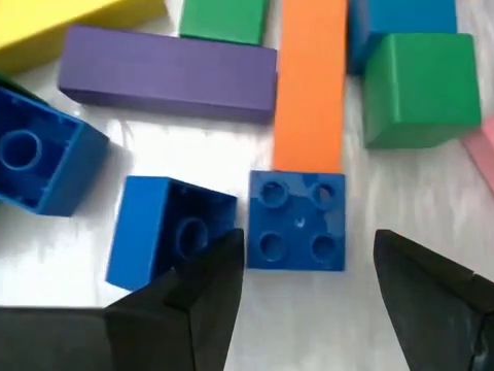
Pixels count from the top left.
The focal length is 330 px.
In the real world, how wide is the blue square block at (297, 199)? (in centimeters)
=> 3.1 centimeters
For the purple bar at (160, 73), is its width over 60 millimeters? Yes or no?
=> no
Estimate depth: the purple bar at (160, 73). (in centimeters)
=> Maybe 11.8 centimeters.
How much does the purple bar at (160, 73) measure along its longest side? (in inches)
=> Approximately 3.0 inches.
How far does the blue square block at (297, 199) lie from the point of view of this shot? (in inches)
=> Depth: 4.3 inches.
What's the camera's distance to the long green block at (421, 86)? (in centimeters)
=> That's 10.5 centimeters.
